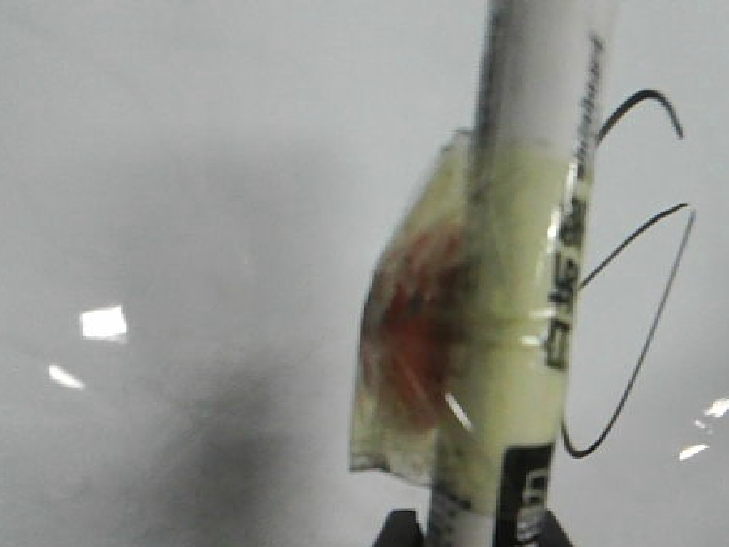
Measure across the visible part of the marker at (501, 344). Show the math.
True span ≈ 1.1 cm
Opposite edges: (458, 339), (567, 353)
Apparent span = √((567 - 458)² + (353 - 339)²) = 110 px
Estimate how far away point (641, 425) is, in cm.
21.4
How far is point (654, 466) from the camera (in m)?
0.22
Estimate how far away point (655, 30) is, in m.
0.21
